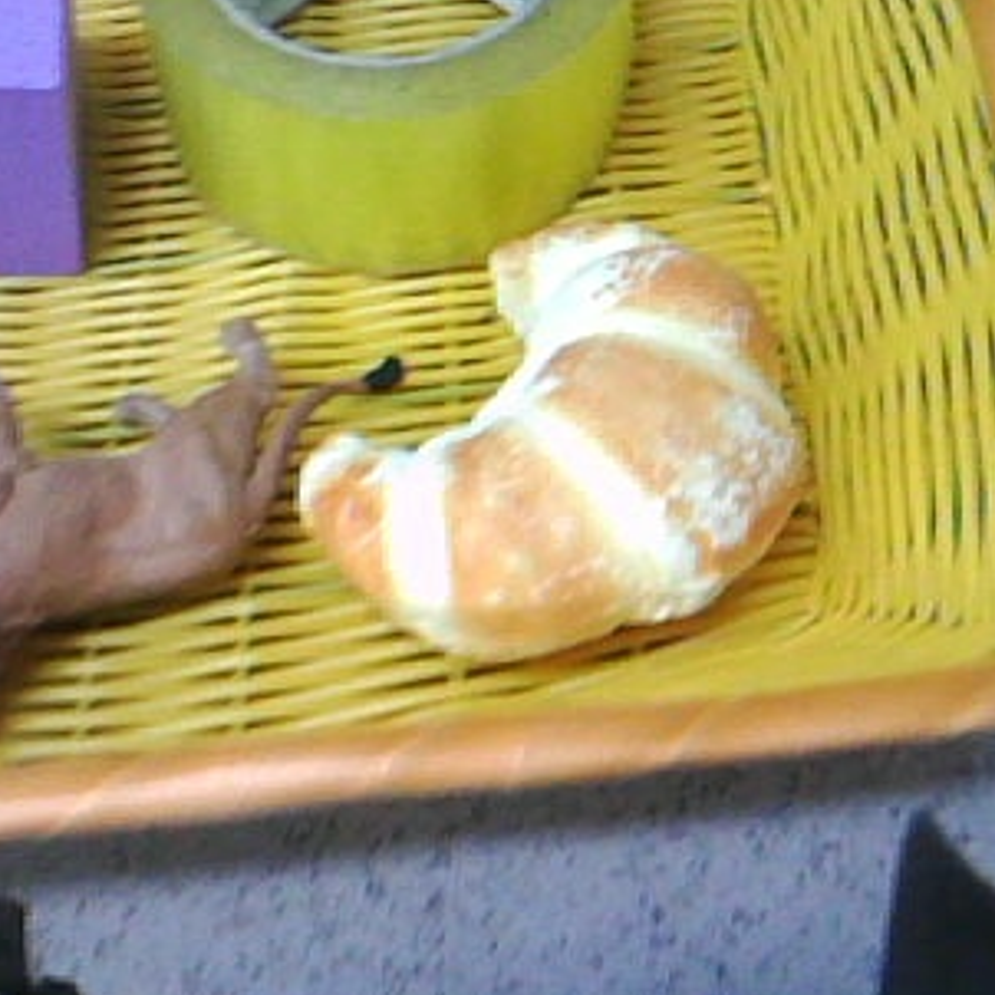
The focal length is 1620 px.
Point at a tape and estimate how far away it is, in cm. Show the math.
Position in the image: (354, 159)
Edge pixels: (153, 39), (630, 39)
Size in the image = 630 - 153 = 477 px
Physical size ≈ 10.1 cm
Depth = focal length × physical size / size in the image = 1620 × 10.1 / 477 = 34.3 cm
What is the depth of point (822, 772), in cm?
31.3
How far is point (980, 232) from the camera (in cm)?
30.6
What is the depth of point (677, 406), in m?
0.28
